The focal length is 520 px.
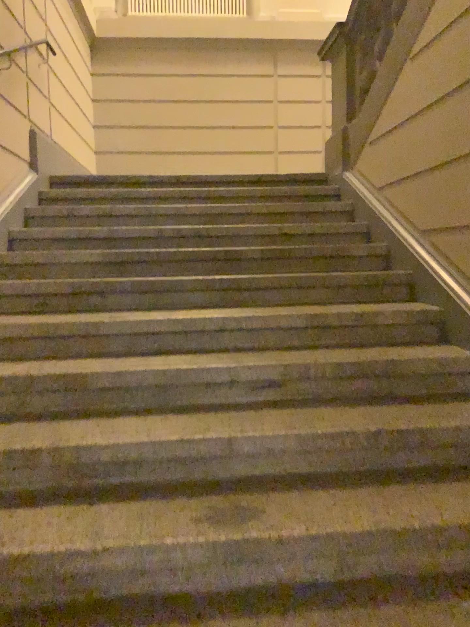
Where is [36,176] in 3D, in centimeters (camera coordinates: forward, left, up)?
(379, 143, 94)

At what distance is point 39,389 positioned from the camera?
74.9 inches

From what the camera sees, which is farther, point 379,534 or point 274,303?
point 274,303

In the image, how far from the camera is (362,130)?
3.51 m

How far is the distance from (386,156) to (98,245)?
1772 millimetres

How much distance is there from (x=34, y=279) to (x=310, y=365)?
4.86 feet

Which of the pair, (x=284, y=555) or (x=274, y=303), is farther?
(x=274, y=303)

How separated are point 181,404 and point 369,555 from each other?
842mm

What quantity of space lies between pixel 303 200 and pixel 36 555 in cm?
313

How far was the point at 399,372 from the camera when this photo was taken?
206 cm

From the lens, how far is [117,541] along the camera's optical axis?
1329mm

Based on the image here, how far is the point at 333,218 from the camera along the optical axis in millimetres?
3631

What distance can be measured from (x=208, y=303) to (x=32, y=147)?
5.89 feet

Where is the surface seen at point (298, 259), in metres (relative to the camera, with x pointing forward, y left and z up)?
(3.05, -0.38, 0.27)

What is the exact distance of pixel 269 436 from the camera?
1.66m

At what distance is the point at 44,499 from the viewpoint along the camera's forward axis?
63.3 inches

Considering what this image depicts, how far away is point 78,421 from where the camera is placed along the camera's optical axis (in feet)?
5.86

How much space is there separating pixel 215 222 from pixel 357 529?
2472 millimetres

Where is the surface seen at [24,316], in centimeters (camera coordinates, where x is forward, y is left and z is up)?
(235, 94, -4)

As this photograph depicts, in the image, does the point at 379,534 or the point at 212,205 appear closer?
the point at 379,534

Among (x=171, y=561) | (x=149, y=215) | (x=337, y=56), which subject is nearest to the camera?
(x=171, y=561)

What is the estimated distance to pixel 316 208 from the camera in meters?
3.79

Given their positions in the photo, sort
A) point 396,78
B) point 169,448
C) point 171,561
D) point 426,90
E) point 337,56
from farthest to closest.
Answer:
1. point 337,56
2. point 396,78
3. point 426,90
4. point 169,448
5. point 171,561
